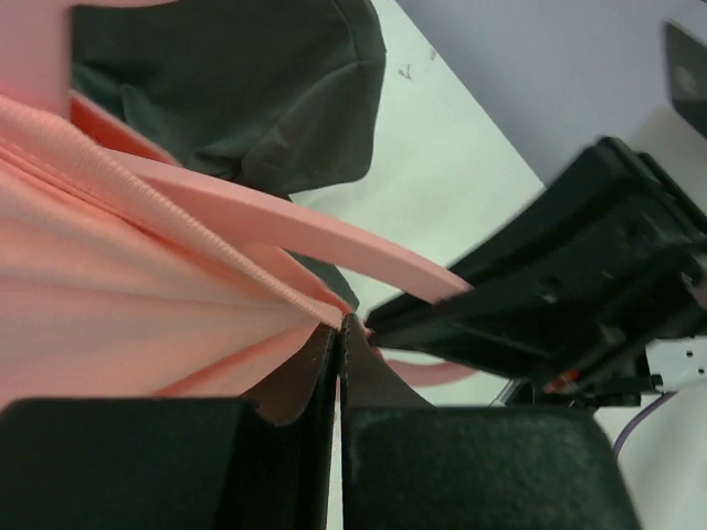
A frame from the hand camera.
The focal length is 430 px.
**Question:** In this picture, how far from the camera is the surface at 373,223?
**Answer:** 57.1 cm

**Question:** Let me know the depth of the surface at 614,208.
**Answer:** 16.3 cm

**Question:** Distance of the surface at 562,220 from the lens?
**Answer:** 16.8 cm

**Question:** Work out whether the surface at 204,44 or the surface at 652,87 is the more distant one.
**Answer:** The surface at 652,87

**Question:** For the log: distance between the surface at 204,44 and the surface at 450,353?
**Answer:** 37.1 cm

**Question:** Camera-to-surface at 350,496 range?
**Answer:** 3.0 cm

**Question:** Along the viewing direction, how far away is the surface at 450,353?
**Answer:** 20.0 cm

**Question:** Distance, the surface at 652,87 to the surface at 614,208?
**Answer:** 58.2 cm

